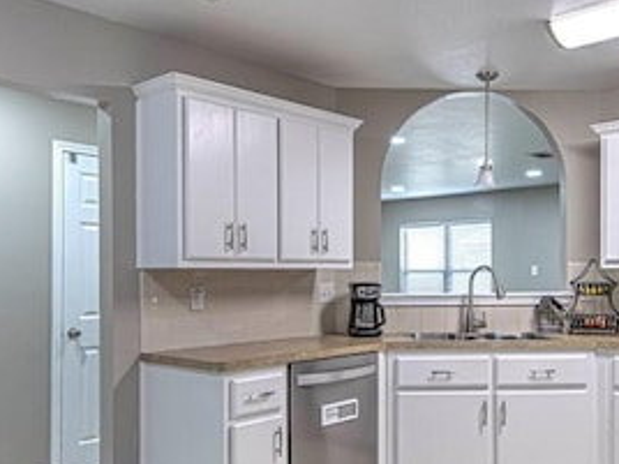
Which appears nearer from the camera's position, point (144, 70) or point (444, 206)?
point (144, 70)

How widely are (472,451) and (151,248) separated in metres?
1.94

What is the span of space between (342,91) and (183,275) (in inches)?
63.5

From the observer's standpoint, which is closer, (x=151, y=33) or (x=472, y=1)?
(x=472, y=1)

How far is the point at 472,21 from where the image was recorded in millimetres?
3033

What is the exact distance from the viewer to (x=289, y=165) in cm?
349

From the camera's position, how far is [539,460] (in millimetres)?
3408

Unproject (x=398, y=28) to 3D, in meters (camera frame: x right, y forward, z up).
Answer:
(0.43, 3.16, 0.95)

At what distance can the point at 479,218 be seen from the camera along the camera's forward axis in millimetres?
10795

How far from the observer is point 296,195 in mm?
3528

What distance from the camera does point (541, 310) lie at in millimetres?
3948

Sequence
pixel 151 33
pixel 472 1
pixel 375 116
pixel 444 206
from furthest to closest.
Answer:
pixel 444 206
pixel 375 116
pixel 151 33
pixel 472 1

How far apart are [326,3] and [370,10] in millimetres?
199

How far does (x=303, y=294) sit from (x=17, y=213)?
1700mm

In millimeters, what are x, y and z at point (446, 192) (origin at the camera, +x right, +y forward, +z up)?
(2293, 10860, 630)

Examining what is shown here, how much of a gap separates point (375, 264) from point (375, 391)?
0.92 meters

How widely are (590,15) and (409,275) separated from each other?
8.76 m

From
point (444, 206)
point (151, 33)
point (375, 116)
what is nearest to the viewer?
point (151, 33)

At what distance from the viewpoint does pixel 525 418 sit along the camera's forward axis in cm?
342

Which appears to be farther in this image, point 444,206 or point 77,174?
point 444,206

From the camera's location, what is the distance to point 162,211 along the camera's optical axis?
10.2 ft

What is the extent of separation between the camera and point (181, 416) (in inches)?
118

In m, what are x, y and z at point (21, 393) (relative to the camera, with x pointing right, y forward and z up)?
(-1.64, 4.03, -0.94)
